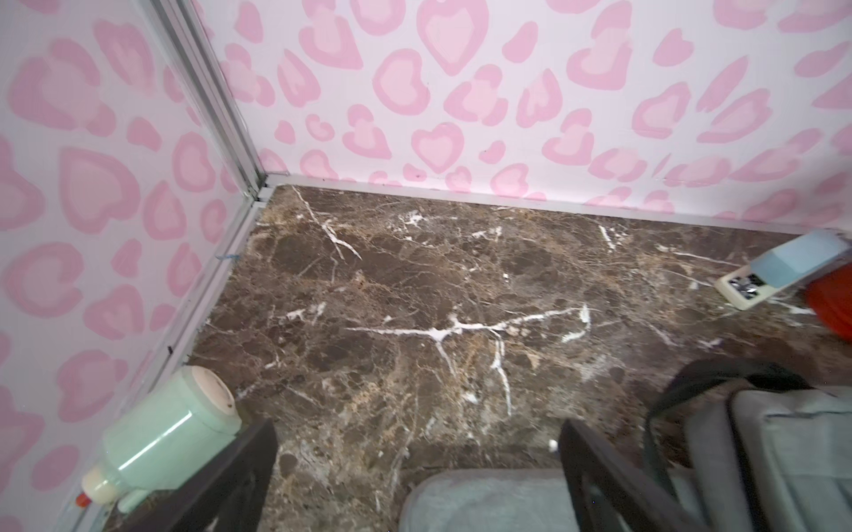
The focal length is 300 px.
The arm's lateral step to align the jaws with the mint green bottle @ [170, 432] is 0.164 m to the left.
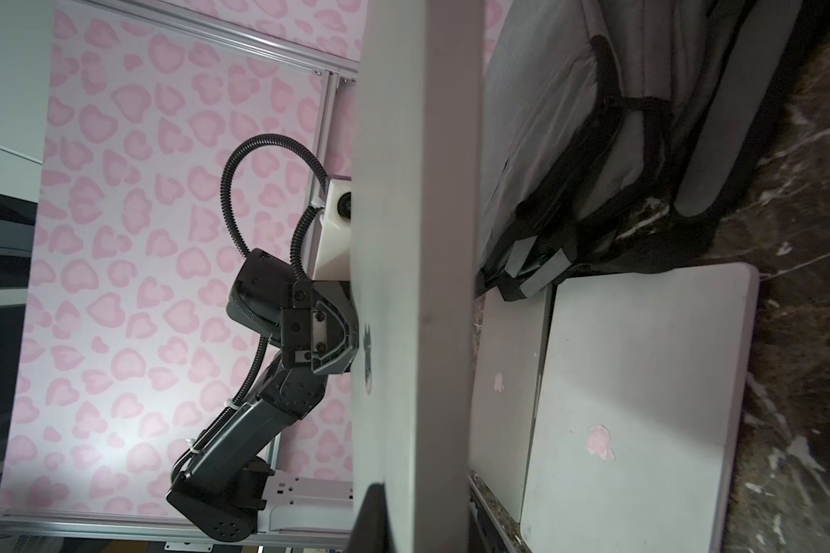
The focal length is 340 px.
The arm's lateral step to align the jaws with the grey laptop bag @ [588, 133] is 0.146 m to the right.
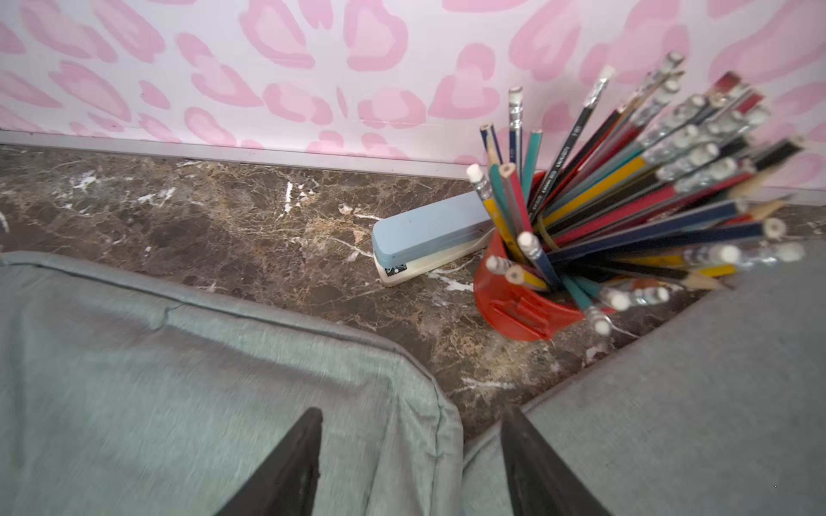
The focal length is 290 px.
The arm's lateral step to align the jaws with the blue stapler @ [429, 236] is 0.015 m to the right.
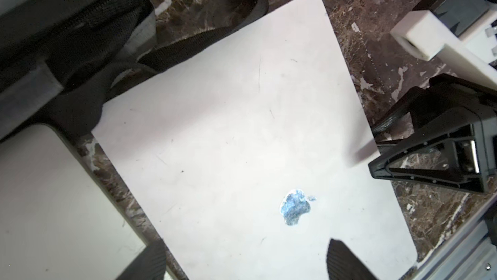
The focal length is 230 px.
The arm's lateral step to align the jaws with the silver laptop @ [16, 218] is 0.143 m to the left.
